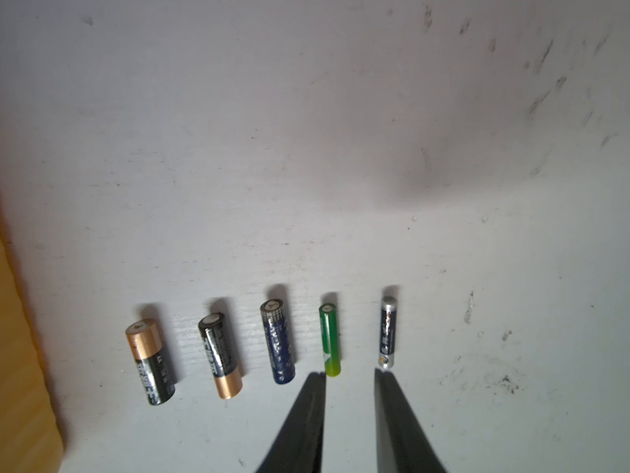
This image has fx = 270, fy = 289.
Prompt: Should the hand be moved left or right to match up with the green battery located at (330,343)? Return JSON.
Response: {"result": "left"}

